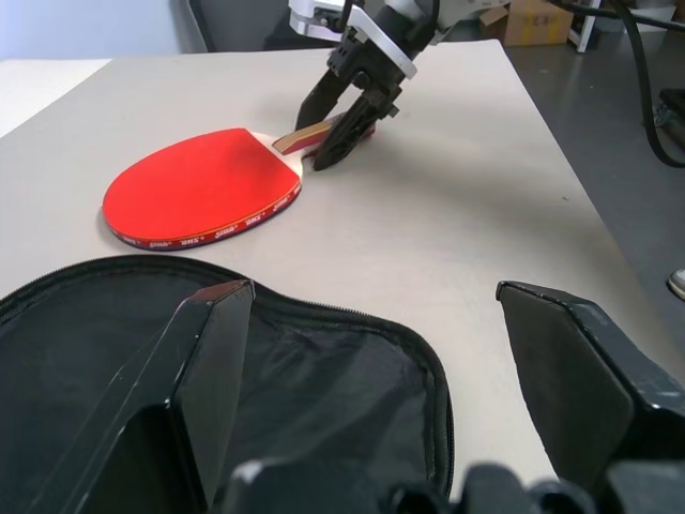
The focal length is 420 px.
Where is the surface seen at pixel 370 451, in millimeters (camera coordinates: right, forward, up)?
(13, 193, -88)

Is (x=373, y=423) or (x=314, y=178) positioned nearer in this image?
(x=373, y=423)

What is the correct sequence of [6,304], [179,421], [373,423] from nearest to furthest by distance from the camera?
[179,421]
[373,423]
[6,304]

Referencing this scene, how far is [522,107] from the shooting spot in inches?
17.45

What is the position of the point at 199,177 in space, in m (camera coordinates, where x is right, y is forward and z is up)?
(-0.126, 0.371, 0.073)

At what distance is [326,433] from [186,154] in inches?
12.15

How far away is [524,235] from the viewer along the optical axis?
305mm

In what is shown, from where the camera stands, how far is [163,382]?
2.38 inches

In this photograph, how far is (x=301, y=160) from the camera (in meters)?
0.378

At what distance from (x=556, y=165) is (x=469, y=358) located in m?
0.215

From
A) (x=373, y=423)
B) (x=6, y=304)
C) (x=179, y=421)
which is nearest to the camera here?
(x=179, y=421)

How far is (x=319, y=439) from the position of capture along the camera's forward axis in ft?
0.664

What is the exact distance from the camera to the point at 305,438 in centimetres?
20.4

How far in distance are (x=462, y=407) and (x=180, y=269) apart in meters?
0.205

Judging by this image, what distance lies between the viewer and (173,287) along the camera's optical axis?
0.285 metres

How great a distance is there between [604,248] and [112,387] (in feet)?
1.006

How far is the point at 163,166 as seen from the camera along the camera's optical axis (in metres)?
0.393

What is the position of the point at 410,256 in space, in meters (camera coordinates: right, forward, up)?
(0.048, 0.296, 0.002)

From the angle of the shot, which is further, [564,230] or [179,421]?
[564,230]

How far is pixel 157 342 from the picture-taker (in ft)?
0.221

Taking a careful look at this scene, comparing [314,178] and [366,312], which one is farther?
[314,178]

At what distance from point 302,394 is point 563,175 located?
0.905 feet

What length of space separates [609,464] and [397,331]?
0.173 m
